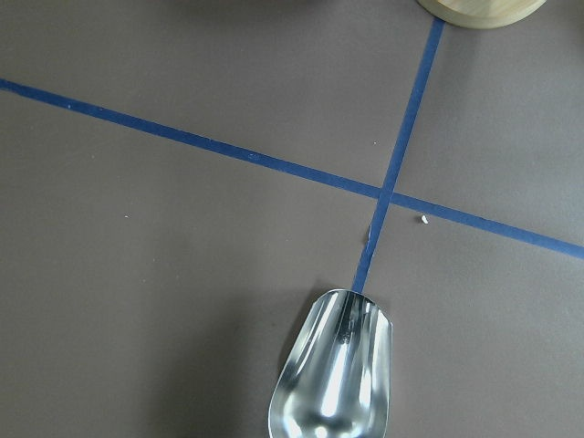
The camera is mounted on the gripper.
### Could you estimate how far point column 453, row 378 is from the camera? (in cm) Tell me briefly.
Somewhere near 38 cm.

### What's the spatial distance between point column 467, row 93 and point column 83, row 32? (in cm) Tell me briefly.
Somewhere around 34 cm.

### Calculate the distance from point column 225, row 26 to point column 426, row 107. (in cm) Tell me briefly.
19 cm or so.

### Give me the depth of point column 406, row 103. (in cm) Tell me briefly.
Roughly 37 cm from the viewpoint.

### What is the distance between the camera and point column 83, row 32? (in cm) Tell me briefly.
Depth: 36 cm.

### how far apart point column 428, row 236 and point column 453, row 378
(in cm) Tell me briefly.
Approximately 13 cm.

